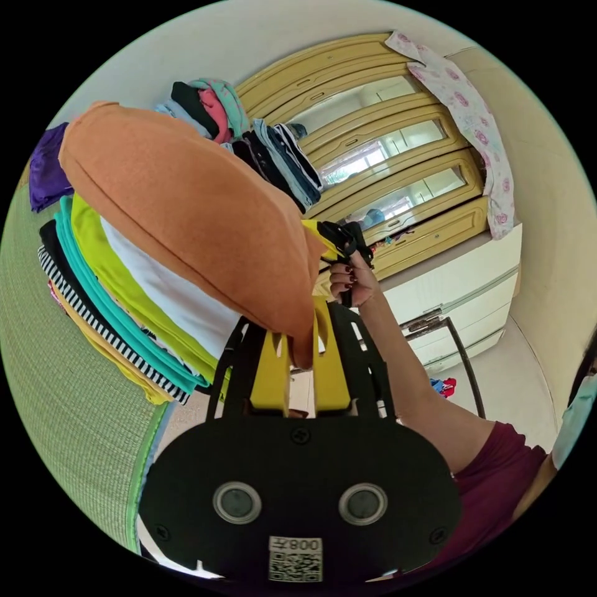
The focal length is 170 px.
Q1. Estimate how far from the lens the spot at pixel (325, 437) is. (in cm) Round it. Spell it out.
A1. five centimetres

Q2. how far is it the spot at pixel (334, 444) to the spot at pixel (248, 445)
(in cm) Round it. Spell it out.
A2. three centimetres

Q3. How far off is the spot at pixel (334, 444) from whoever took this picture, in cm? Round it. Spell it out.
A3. four centimetres

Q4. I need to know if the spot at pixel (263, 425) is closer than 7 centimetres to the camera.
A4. yes

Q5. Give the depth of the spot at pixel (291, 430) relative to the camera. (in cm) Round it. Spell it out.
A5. five centimetres

